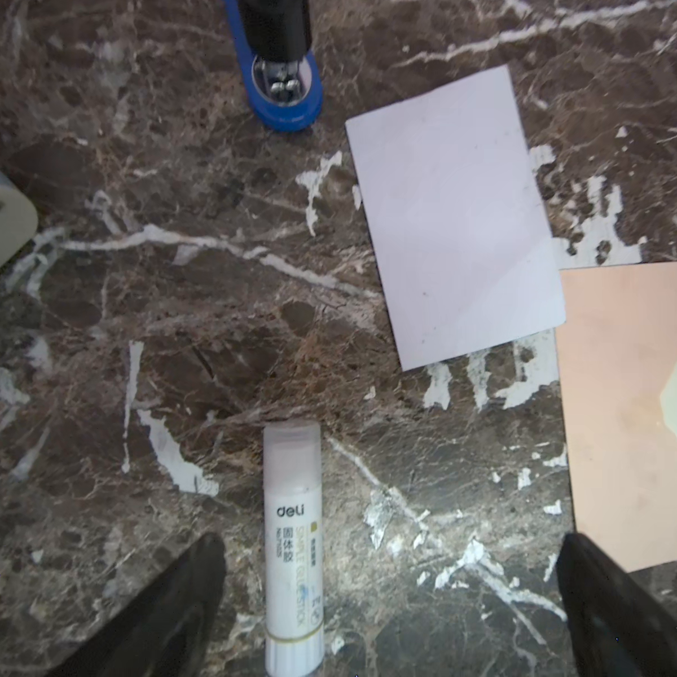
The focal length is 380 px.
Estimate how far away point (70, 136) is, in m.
0.176
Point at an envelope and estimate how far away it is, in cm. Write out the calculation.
Pixel: (439, 149)
Endpoints: (425, 94), (488, 347)
Size in pixels = √((488 − 425)² + (347 − 94)²) = 261 px
True size ≈ 12.5 cm
Distance from the camera = focal length × true size ÷ size in pixels = 380 × 12.5 ÷ 261 = 18.2 cm
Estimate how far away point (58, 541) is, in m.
0.166
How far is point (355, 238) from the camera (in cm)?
19.8
